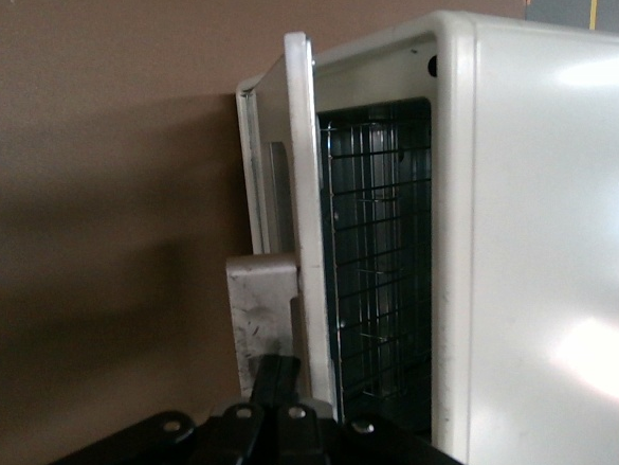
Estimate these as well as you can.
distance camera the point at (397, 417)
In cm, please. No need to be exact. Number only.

40

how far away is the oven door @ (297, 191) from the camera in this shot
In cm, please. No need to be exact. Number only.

13

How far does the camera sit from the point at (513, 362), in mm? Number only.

188

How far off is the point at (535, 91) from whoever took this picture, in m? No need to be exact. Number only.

0.16

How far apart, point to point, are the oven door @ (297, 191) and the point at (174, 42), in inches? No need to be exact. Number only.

8

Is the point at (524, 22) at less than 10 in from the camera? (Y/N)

Y.

